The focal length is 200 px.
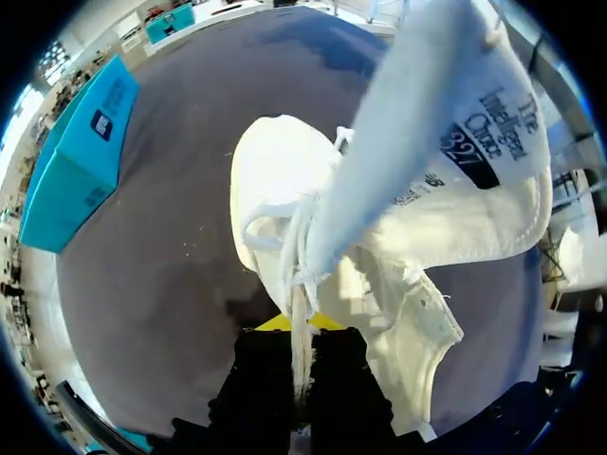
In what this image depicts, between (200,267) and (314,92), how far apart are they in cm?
27.3

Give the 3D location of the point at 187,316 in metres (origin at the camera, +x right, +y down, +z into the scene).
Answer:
(-0.121, 0.088, 0.174)

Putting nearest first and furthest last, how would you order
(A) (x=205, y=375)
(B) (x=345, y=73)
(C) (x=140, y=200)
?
(A) (x=205, y=375), (C) (x=140, y=200), (B) (x=345, y=73)

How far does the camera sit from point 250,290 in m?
0.181

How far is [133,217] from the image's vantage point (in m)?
0.198

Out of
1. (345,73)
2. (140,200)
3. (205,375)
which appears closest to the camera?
(205,375)

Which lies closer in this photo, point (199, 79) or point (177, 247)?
point (177, 247)

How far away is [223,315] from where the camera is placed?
0.574ft

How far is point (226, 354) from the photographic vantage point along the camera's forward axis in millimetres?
165

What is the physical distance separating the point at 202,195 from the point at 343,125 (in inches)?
7.43

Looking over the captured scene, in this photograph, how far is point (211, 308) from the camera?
0.578 ft

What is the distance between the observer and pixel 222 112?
232 millimetres

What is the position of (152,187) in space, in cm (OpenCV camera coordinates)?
(-19.8, -6.0, 20.7)

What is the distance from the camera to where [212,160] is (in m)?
0.213

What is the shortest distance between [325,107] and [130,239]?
314mm

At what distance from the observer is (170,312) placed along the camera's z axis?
0.570 feet

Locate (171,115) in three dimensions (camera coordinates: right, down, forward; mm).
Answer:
(-217, -195, 238)

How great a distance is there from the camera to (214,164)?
211 mm

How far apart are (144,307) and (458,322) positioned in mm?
376

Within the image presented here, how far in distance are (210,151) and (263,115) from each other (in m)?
0.083

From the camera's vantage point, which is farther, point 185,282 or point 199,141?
point 199,141

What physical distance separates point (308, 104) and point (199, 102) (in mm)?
177

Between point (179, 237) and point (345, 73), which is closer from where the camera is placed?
point (179, 237)
